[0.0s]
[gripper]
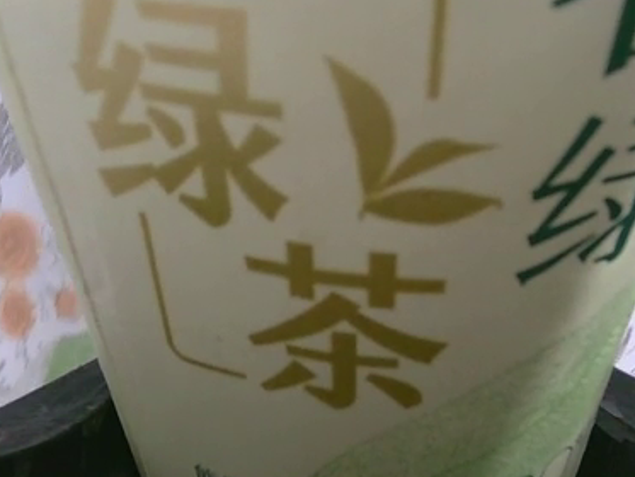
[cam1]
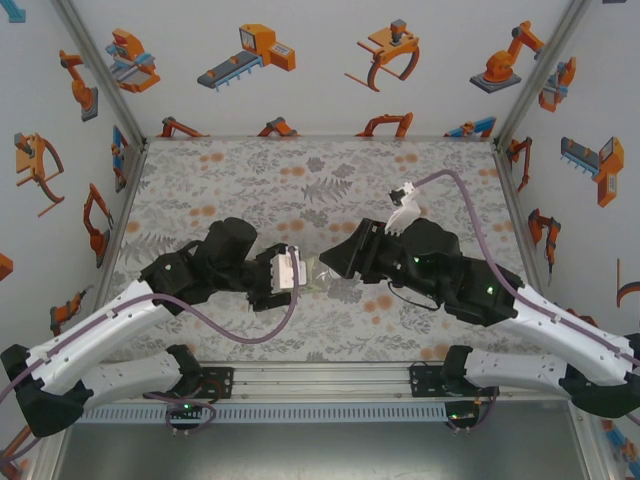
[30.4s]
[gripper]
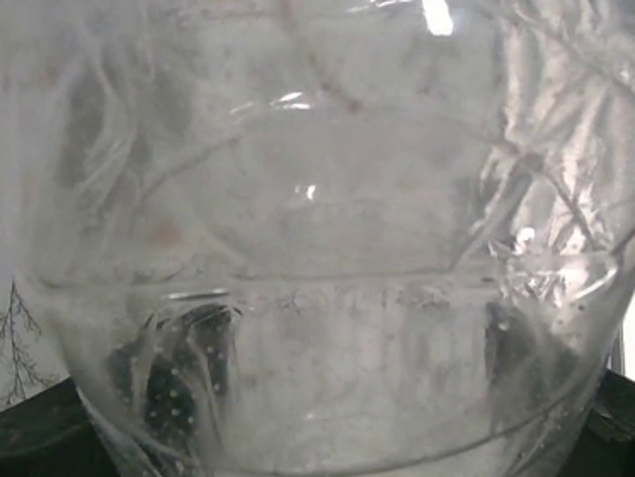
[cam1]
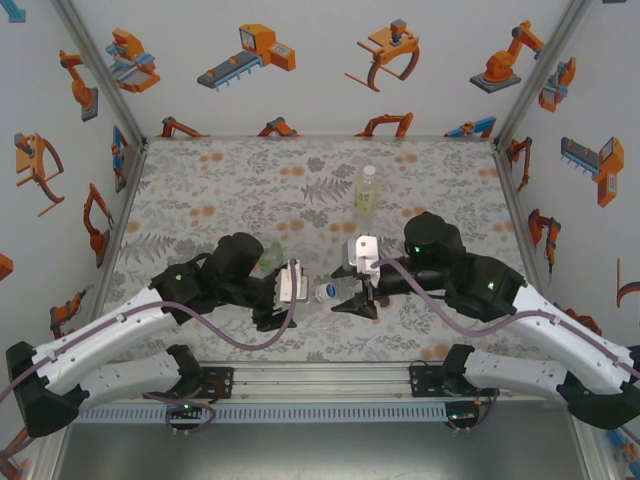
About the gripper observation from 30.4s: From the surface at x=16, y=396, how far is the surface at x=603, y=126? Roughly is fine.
314mm
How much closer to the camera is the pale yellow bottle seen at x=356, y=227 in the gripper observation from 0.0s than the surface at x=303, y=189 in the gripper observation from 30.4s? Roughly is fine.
261mm
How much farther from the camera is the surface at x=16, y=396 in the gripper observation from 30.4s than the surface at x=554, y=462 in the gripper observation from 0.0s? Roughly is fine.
261mm
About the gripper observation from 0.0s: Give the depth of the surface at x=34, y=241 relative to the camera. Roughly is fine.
417mm
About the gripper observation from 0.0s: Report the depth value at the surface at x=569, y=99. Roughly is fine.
45mm
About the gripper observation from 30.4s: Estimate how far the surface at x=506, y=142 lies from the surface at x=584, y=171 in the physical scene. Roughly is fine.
40mm
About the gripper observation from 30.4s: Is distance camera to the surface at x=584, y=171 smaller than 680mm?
yes
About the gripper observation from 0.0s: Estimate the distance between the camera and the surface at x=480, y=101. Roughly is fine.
44mm
